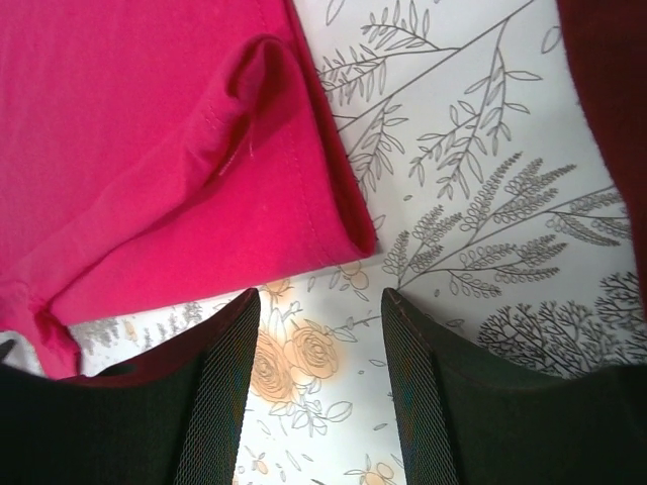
In terms of distance to the camera, between the surface at (x=16, y=352) and the surface at (x=198, y=111) the larger belongs to the surface at (x=16, y=352).
Seen from the camera, the surface at (x=62, y=276) lies at a depth of 13.1 inches.
The surface at (x=616, y=279) is at a depth of 4.1 inches.
The nearer to the camera, of the surface at (x=601, y=18) and the surface at (x=273, y=295), is the surface at (x=601, y=18).
The segment joining the surface at (x=273, y=295) and the surface at (x=16, y=352) has a length of 22.8 inches.
